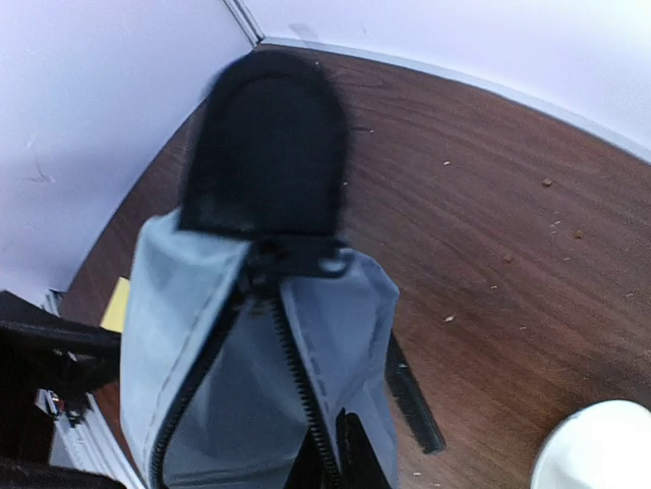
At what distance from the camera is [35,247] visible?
505 mm

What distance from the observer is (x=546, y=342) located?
269 millimetres

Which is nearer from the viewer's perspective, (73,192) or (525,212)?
(525,212)

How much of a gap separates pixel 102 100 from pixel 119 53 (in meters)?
0.09

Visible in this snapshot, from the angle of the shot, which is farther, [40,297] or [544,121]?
[40,297]

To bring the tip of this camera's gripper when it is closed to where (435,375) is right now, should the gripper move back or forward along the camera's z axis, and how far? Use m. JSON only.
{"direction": "forward", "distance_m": 0.203}

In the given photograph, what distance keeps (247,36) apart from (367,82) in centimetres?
37.6

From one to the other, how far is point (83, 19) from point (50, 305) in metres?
0.57

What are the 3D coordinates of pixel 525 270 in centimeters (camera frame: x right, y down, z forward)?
(19.2, 2.8, 30.3)

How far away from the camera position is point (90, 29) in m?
0.42

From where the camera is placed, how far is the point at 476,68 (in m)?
0.41

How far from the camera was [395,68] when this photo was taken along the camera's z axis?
473mm

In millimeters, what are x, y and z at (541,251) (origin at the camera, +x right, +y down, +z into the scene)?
(212, 9, 303)

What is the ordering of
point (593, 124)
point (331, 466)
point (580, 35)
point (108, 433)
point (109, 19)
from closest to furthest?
point (331, 466) → point (580, 35) → point (593, 124) → point (108, 433) → point (109, 19)

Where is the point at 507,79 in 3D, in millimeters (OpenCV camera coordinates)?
(239, -219, 390)

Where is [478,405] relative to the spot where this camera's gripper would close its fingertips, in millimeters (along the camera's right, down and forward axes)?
(132, 94, 177)

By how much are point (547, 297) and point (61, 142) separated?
0.76 m

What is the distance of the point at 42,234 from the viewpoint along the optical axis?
0.51m

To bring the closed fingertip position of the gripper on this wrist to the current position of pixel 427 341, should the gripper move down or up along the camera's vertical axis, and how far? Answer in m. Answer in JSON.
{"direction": "down", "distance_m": 0.040}

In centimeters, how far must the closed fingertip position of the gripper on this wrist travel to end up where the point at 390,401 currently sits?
23.3

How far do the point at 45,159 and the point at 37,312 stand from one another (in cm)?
55.1

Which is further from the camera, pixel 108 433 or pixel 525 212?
pixel 108 433

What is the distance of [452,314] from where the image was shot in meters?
0.31

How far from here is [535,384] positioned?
25.8cm

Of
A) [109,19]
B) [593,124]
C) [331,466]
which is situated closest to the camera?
[331,466]

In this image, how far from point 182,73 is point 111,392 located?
60.1 cm

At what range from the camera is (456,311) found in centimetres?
31.3
